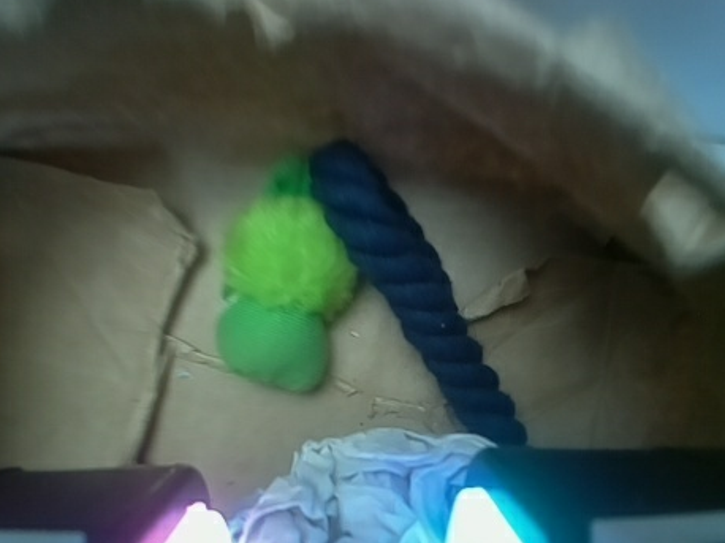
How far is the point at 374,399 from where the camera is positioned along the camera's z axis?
0.18 m

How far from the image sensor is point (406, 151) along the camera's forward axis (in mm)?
173

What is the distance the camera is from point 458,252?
175 mm

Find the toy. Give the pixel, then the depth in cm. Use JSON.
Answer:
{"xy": [280, 295], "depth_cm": 15.2}

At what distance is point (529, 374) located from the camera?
0.563 ft

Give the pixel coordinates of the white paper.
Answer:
[345,539]

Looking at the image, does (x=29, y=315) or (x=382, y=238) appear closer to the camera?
(x=382, y=238)

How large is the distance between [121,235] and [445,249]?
117 mm

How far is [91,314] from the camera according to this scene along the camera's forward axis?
0.18 metres

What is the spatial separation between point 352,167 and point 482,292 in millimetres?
62

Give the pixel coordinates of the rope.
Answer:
(415,277)

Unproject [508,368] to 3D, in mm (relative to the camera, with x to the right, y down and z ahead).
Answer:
(48, 31, 172)

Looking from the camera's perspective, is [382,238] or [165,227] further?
[165,227]

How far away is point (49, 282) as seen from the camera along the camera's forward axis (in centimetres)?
18.7

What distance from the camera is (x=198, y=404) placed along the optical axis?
181 millimetres

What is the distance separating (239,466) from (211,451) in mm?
12

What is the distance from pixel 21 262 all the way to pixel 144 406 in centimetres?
7.5

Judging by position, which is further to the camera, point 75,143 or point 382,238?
point 75,143

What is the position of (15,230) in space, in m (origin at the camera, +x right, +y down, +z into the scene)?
(-0.134, -0.017, 0.189)

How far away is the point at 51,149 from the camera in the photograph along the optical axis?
0.19 m
